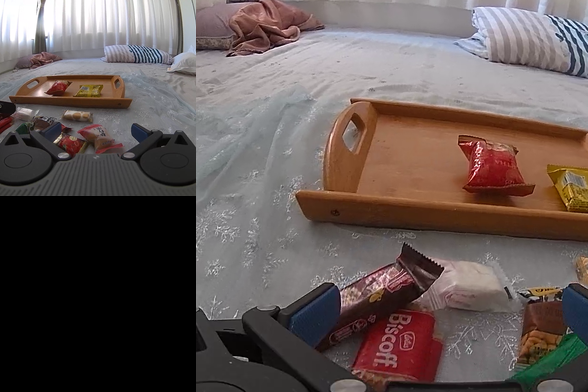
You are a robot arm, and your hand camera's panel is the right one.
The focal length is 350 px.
From the viewpoint of this photo, the point at (371, 281) is 19.9 cm away.
The distance from the camera to the brown bar located at (380, 299) is 18.7 cm.
The distance between the camera and the point at (197, 208) comes out to 27.4 cm.
